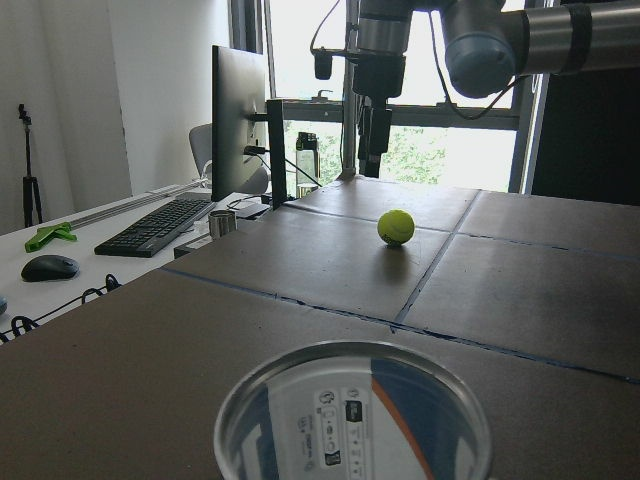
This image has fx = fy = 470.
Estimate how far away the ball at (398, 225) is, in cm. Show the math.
True size ≈ 6.6 cm
Edges: (379, 235), (412, 219)
Size in pixels = √((412 - 379)² + (235 - 219)²) = 37 px
Depth = focal length · true size / size in pixels = 470 · 6.6 / 37 = 83.8 cm
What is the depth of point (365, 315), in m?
0.61
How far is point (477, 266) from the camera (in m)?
0.77
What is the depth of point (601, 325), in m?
0.59
